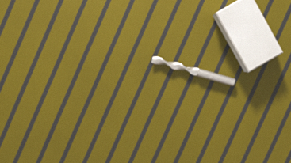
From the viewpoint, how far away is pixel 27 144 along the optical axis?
1.375 ft

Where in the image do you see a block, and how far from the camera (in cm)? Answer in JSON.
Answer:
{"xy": [247, 33], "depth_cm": 38.3}

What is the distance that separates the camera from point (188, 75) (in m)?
0.41

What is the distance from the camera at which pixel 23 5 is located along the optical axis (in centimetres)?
41.2

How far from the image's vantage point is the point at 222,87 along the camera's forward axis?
0.41 metres

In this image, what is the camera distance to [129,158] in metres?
0.42

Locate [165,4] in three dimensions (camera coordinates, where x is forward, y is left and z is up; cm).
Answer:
(40.7, -2.0, 7.6)

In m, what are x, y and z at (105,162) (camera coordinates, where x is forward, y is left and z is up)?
(0.417, 0.040, -0.082)

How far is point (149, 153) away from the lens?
415 millimetres

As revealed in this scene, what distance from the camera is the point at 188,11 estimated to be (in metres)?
0.41

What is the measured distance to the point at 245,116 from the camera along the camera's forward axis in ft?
1.35
